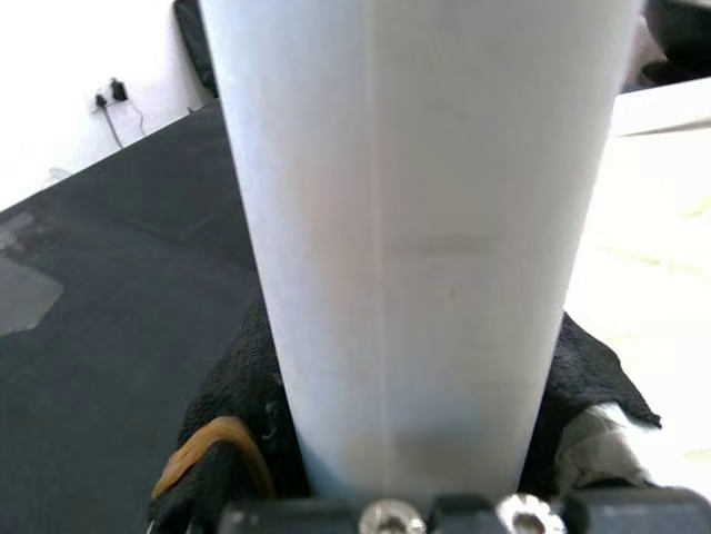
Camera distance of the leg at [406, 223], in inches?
About 1.9 in.
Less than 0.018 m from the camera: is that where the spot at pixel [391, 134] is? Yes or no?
No.
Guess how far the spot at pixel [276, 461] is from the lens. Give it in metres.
About 0.061 m.
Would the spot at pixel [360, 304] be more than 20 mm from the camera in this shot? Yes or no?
Yes.
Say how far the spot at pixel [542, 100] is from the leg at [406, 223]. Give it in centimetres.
About 1.7 cm.
